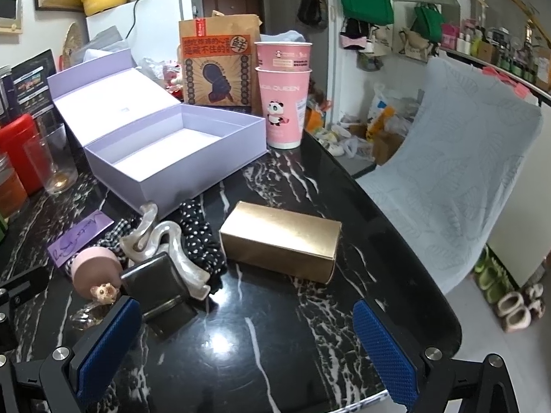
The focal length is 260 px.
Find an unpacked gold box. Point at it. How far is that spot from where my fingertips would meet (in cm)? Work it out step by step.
Where the fingertips would meet: at (249, 293), depth ≈ 12.9 cm
Unpacked gold box: at (274, 239), depth ≈ 20.7 cm
Forward = object depth − fingertip depth = 20.7 − 12.9 = 7.8 cm
Right of the fingertips ≈ 2.1 cm
Down from the fingertips ≈ -2.3 cm
Total distance = √(forward² + right² + down²) = √(7.8² + 2.1² + (-2.3)²) = 8.4 cm
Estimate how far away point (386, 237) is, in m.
0.25
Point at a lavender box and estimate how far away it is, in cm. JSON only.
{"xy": [151, 147], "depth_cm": 44.6}
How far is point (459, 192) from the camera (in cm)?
52.2
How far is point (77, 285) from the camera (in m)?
0.18
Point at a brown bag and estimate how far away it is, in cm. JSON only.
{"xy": [218, 49], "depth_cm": 38.6}
